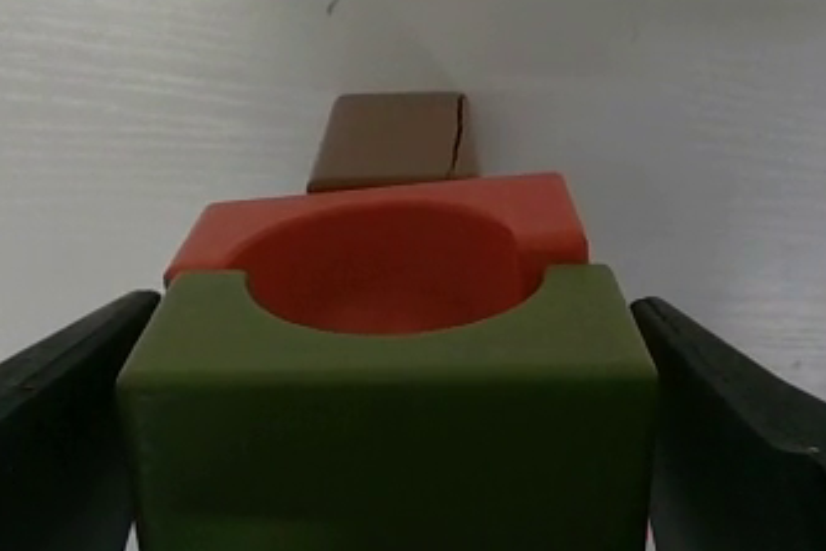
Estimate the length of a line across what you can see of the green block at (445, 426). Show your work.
True span ~ 5.8 cm
Opposite edges: (125, 433), (654, 423)
Apparent span = sqrt((654 - 125)**2 + (433 - 423)**2) = 529 px
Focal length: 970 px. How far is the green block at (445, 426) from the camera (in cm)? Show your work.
Depth = focal length * true span / apparent span = 970 * 5.8 / 529 = 10.6 cm
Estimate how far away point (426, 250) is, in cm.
14.8
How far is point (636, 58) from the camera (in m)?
0.214
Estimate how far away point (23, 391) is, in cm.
10.1
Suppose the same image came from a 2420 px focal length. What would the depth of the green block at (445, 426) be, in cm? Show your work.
Depth = focal length * true span / apparent span = 2420 * 5.8 / 529 = 26.5 cm
